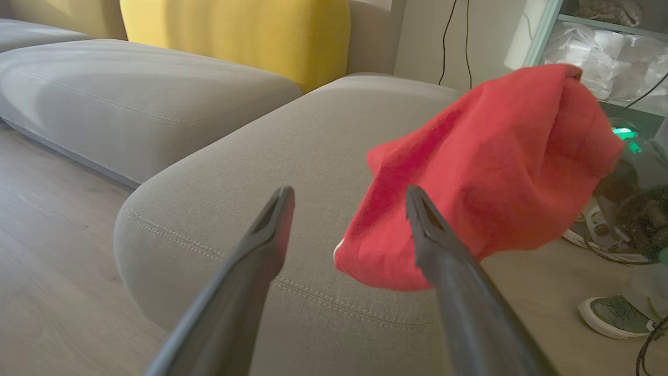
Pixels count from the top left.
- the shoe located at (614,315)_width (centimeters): 10.0
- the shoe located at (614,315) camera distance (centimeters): 66.6
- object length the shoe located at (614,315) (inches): 5.9
